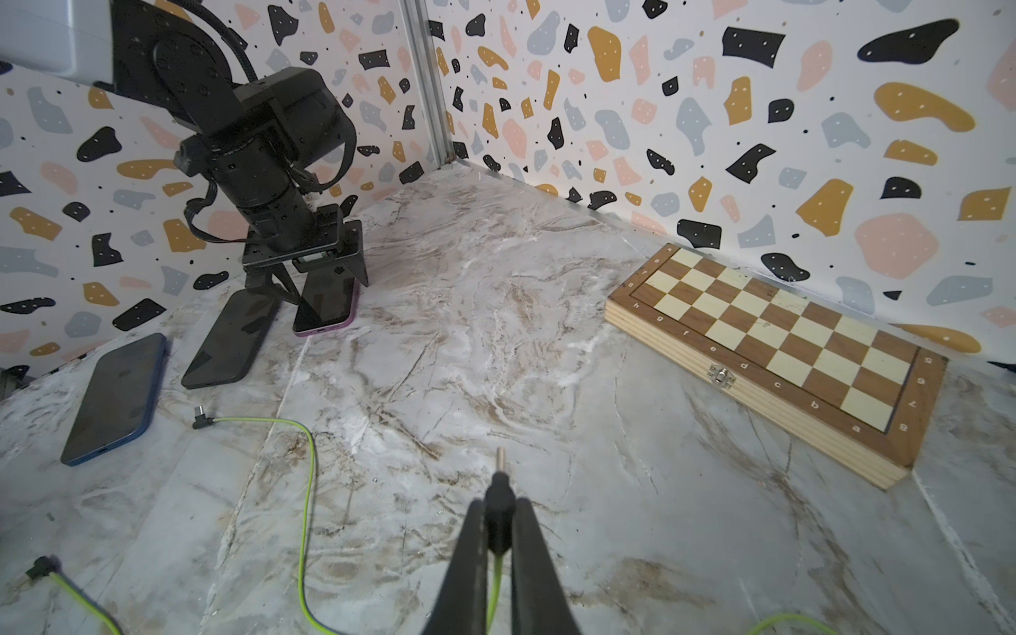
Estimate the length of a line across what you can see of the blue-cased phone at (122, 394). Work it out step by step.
Actual size ≈ 14.6 cm
Opposite edges: (99, 455), (145, 336)
Apparent size = √((145 - 99)² + (455 - 336)²) = 128 px
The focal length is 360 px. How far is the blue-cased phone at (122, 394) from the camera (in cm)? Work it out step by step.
Distance = focal length · actual size / apparent size = 360 · 14.6 / 128 = 41.1 cm
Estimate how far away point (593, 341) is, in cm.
37.2
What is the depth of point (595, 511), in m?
0.266
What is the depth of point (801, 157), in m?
0.355
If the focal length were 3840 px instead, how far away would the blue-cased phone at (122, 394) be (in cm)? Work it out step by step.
Distance = focal length · actual size / apparent size = 3840 · 14.6 / 128 = 438.0 cm
